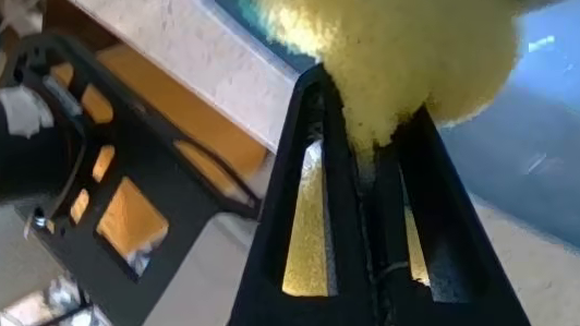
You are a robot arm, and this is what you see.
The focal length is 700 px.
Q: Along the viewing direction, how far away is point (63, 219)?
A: 0.539 m
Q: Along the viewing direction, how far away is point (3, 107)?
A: 0.470 m
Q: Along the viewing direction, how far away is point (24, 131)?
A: 0.474 m
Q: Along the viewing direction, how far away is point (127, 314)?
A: 0.519 m
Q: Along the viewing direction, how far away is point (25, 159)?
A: 0.474 m
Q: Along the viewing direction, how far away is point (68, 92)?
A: 0.506 m
